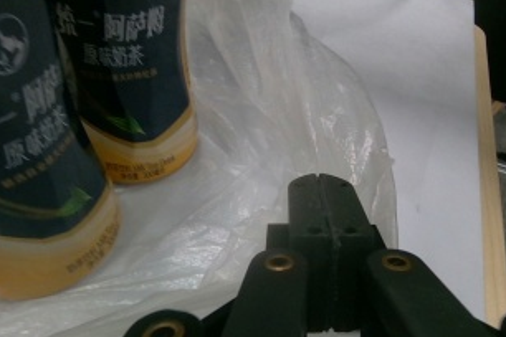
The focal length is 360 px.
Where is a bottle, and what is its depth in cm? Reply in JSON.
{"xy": [118, 23], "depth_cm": 11.6}
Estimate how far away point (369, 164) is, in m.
0.204
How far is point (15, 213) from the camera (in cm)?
10.2
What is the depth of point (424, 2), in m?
0.370
